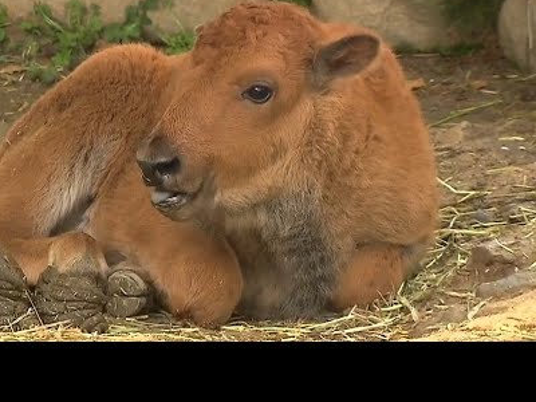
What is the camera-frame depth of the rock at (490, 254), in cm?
778.1
